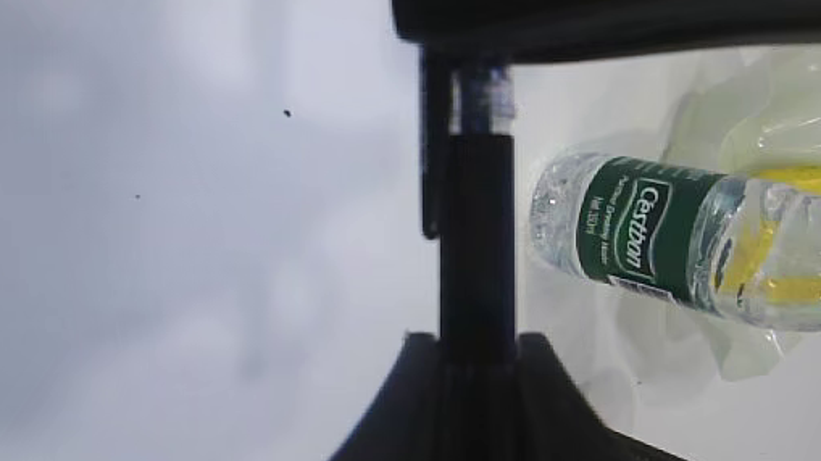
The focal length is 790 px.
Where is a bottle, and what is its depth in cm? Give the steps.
Location: (757, 252)
Opposite edges: (737, 319), (771, 181)
Size in the image = √((771 - 737)² + (319 - 181)²) = 142 px
True size ≈ 5.9 cm
Distance = focal length × true size / size in the image = 790 × 5.9 / 142 = 32.8 cm
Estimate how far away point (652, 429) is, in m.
0.534
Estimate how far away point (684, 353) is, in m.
0.557
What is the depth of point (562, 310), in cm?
42.2
